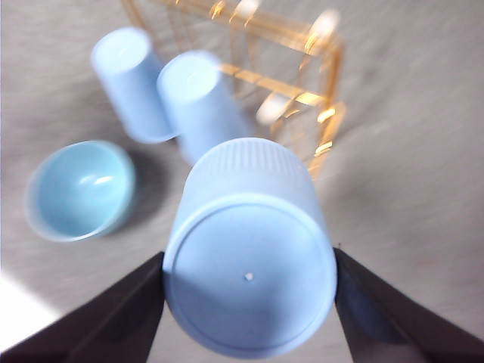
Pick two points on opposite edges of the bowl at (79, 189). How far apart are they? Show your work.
Real span: about 12.7 cm
Opposite edges: (26, 191), (134, 191)
Span in the image = 134 - 26 = 108 px
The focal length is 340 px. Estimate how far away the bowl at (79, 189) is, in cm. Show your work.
Depth = focal length * real span / span in the image = 340 * 12.7 / 108 = 40.0 cm
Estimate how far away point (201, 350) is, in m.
0.364
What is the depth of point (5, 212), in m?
0.457
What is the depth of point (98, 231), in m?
0.365
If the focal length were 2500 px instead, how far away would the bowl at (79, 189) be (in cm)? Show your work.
Depth = focal length * real span / span in the image = 2500 * 12.7 / 108 = 294.0 cm
